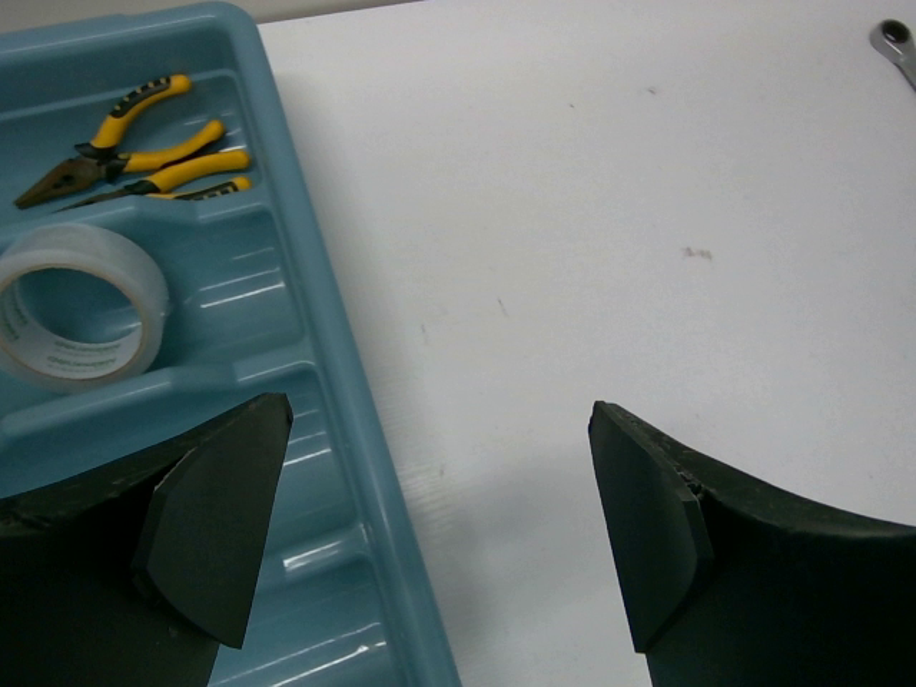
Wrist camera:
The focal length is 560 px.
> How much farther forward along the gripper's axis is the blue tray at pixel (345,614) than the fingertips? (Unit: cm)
0.9 centimeters from the fingertips.
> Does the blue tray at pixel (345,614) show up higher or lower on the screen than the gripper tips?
In the photo, the blue tray at pixel (345,614) appears lower than the gripper tips.
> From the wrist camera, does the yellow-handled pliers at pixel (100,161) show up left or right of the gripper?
I'd say left.
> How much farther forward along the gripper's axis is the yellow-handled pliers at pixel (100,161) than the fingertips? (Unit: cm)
About 28.7 centimeters along the axis.
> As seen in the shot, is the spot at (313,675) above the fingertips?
No.
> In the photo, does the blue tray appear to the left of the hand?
Yes.
